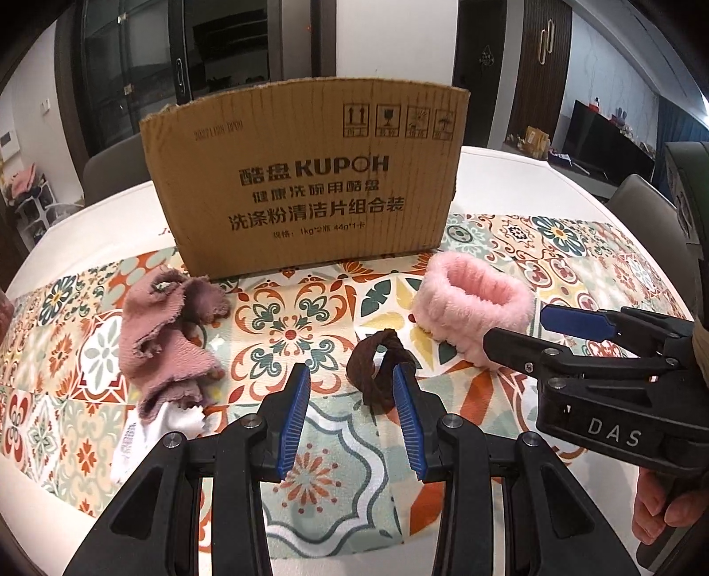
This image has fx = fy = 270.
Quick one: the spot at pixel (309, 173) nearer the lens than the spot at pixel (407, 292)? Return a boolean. true
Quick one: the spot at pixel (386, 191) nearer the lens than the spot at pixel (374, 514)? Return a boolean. false
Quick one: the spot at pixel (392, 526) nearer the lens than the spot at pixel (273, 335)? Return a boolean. true
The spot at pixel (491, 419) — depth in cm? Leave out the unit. 14.7
